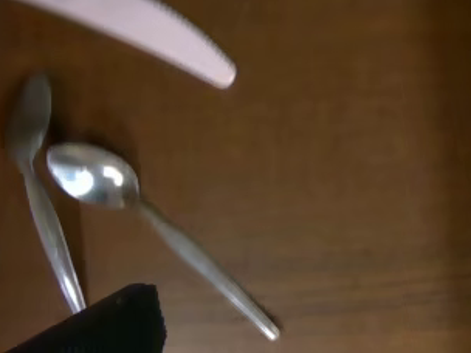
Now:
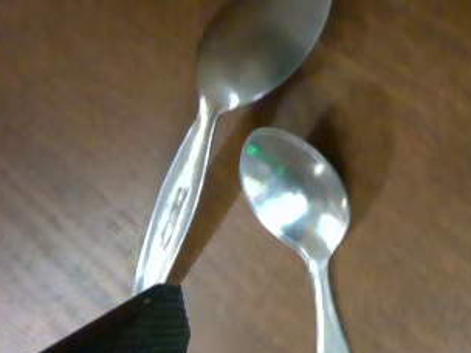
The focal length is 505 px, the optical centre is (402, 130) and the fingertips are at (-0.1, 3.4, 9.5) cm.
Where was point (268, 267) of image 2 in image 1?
[119, 232]
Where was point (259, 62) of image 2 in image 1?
[32, 131]
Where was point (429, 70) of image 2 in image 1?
[117, 83]
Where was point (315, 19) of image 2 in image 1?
[45, 99]
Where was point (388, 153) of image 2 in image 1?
[127, 133]
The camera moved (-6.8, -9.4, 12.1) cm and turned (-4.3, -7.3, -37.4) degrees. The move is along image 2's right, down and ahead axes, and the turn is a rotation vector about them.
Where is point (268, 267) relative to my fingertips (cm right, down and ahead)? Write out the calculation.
In image 1: (119, 232)
Lens distortion: small
With the camera's turn undone = (119, 232) rotated by (4.3, 7.3, 37.4) degrees = (202, 30)
Parallax in y = 30 - 267 = -237 px
Pixels from centre = 30 - 130 = -100 px
Depth = (focal length * move down - pixels from centre * move ahead) / parallax = (505 * (-9.4) - (-100) * 12.1) / (-237) = (-4747 - (-1210)) / (-237) = -3537 / (-237) = 14.9 cm
Right of the camera = (x - centre x) * depth / focal length = (268 - 402) * 14.9 / 505 = -4.0 cm
Down from the camera = (y - centre y) * depth / focal length = (267 - 130) * 14.9 / 505 = 4.0 cm
From the fingertips = (right, down, depth) - fingertips = (-4.0, 4.0, 14.9) - (-0.1, 3.4, 9.5) = (-3.9, 0.6, 5.4) cm
Between the fingers? no
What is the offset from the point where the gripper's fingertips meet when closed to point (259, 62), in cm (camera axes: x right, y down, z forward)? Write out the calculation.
In image 1: (32, 131)
Lens distortion: small
With the camera's turn undone = (32, 131) rotated by (4.3, 7.3, 37.4) degrees = (194, -96)
Parallax in y = -96 - 62 = -158 px
Pixels from centre = -96 - 130 = -226 px
Depth = (focal length * move down - pixels from centre * move ahead) / parallax = (505 * (-9.4) - (-226) * 12.1) / (-158) = (-4747 - (-2734.6)) / (-158) = -2012.4 / (-158) = 12.7 cm
Right of the camera = (x - centre x) * depth / focal length = (259 - 402) * 12.7 / 505 = -3.6 cm
Down from the camera = (y - centre y) * depth / focal length = (62 - 130) * 12.7 / 505 = -1.7 cm
From the fingertips = (right, down, depth) - fingertips = (-3.6, -1.7, 12.7) - (-0.1, 3.4, 9.5) = (-3.5, -5.1, 3.2) cm
Between the fingers? no
